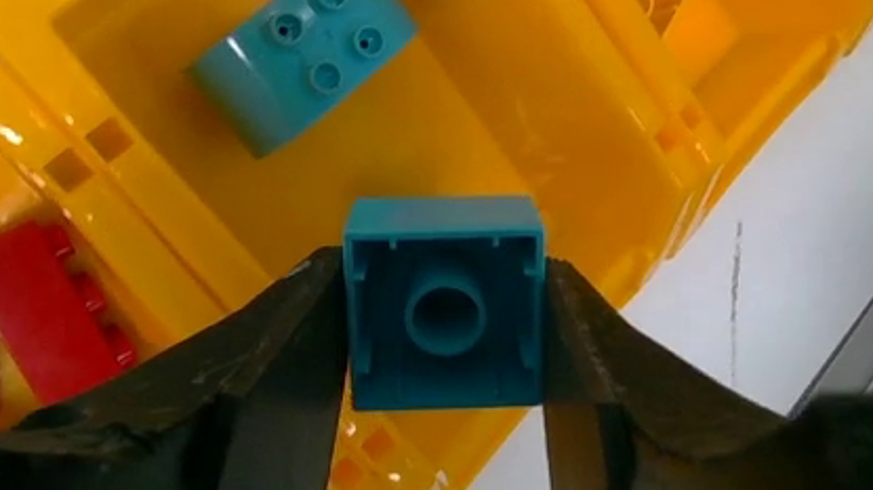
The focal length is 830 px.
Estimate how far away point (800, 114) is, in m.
0.371
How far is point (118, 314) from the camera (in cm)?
20.8
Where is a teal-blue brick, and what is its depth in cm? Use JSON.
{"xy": [442, 327], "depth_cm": 13.7}
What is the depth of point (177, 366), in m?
0.091
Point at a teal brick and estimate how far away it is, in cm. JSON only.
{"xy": [301, 49], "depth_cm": 21.8}
